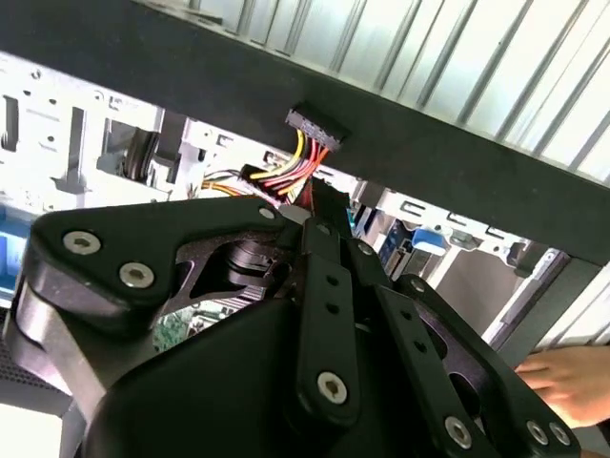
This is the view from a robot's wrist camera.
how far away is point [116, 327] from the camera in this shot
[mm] 67 millimetres.
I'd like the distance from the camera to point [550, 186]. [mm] 170 millimetres.
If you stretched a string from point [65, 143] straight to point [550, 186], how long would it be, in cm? 22 centimetres.
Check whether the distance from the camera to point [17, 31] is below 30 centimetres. Yep.
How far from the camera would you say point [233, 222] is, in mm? 102 millimetres.
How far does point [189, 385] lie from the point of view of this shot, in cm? 6 centimetres.
